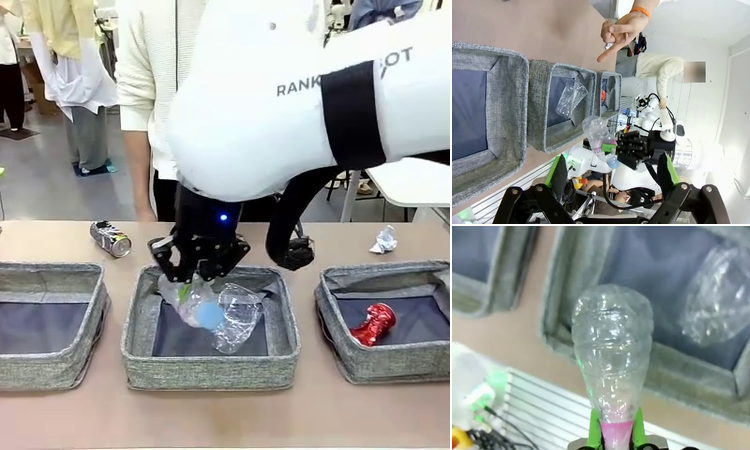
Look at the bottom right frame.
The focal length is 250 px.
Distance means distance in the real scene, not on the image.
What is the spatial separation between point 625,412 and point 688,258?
228mm

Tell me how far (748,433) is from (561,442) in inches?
17.34

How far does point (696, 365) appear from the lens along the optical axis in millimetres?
308

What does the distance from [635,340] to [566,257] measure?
0.593ft

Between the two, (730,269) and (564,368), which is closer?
(730,269)

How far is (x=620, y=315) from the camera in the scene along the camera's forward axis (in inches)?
4.82

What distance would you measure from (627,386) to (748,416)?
217 millimetres

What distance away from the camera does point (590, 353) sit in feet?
0.407

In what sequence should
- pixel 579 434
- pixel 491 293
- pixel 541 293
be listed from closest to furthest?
1. pixel 491 293
2. pixel 541 293
3. pixel 579 434

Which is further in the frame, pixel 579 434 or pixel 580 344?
pixel 579 434

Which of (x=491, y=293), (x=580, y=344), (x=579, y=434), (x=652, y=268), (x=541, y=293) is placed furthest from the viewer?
(x=579, y=434)

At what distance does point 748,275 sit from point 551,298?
0.236 metres

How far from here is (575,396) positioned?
536mm

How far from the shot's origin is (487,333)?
1.237 ft

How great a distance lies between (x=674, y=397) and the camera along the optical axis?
25.4 centimetres

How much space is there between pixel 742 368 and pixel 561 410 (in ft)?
1.329

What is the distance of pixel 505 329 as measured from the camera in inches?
14.45

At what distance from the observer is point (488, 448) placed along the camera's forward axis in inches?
24.83

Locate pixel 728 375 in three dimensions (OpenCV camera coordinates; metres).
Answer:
(0.170, 0.048, 0.299)

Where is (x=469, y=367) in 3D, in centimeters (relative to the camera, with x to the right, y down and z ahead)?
(-32.2, 6.5, 54.9)

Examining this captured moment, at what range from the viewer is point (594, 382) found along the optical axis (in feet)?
0.405

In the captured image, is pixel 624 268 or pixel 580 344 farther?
pixel 624 268

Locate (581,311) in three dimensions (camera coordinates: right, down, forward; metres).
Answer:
(-0.010, -0.014, 0.131)
